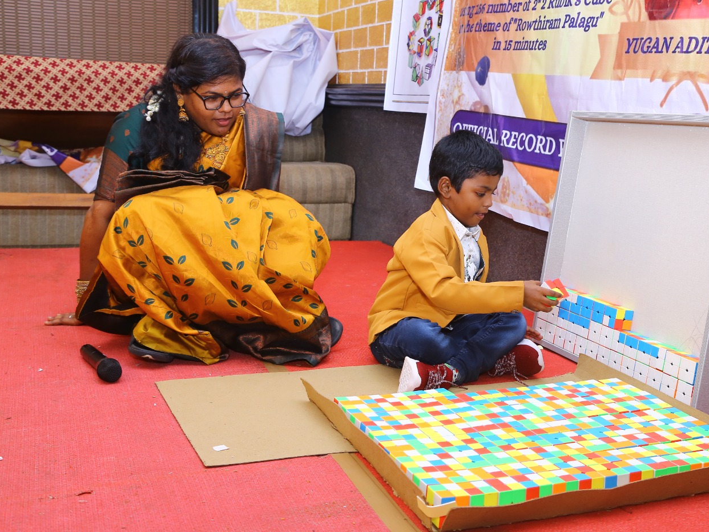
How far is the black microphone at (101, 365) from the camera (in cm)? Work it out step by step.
Edges: (80, 350), (121, 375)
Physical span across the view: about 11.4 cm
Span in pixels = sqrt((121 - 80)^2 + (375 - 350)^2) = 48 px
Focal length: about 760 px
Depth = focal length * physical span / span in pixels = 760 * 11.4 / 48 = 180.5 cm
